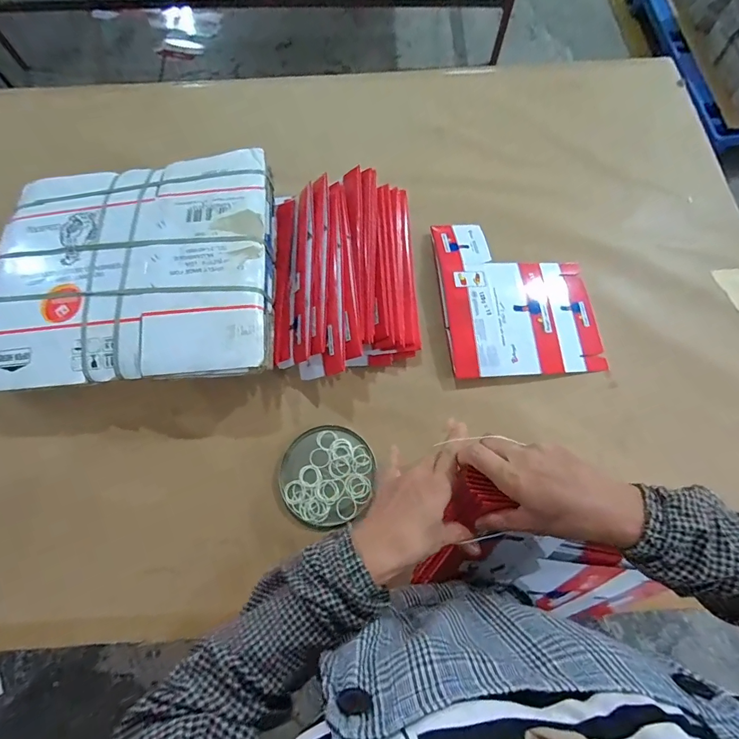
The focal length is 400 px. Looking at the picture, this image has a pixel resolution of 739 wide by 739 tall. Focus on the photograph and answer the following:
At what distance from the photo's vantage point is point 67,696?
4.216ft

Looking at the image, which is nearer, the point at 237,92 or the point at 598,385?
the point at 598,385

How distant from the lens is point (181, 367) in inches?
26.59

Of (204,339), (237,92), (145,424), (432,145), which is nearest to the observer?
(204,339)

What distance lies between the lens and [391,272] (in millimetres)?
769

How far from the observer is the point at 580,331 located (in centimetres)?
78.3

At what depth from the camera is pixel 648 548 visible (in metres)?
0.30

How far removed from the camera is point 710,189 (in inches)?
35.36

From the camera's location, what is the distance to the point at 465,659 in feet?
0.82

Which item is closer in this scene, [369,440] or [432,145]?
[369,440]

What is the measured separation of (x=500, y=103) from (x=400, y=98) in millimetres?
241

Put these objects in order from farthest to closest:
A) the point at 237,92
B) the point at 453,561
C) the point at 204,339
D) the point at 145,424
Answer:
the point at 237,92, the point at 145,424, the point at 204,339, the point at 453,561

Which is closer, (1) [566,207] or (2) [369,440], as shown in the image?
(2) [369,440]

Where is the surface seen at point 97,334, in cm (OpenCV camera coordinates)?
(-46.6, -6.0, 68.2)

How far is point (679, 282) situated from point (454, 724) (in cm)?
93.4

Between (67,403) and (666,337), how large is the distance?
3.745 feet

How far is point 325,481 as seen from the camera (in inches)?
27.81

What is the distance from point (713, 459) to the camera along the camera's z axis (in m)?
0.71

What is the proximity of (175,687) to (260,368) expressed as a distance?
45.1 cm

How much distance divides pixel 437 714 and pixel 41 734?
5.733 feet

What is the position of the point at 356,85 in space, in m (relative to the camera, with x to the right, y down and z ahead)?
(-0.031, -0.670, 0.941)

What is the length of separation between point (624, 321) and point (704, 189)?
414 millimetres

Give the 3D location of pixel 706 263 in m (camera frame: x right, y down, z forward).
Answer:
(0.707, -0.224, 0.837)
